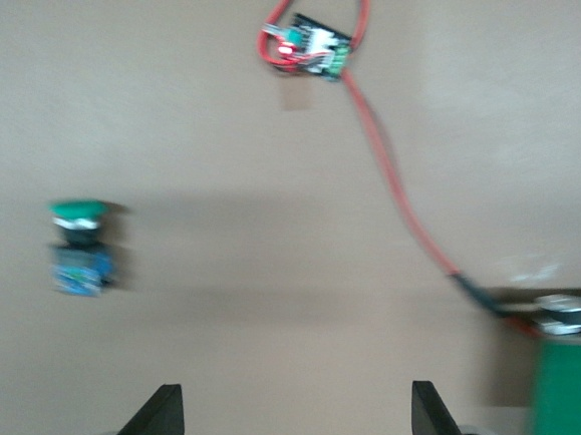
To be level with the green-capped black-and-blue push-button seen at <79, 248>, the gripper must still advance 16.3 centimeters.
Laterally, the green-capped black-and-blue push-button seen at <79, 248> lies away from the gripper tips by 19.5 centimeters to the left.
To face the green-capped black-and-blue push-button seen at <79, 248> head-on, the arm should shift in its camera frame up.
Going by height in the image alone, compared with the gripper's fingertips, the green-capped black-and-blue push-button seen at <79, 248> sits higher.
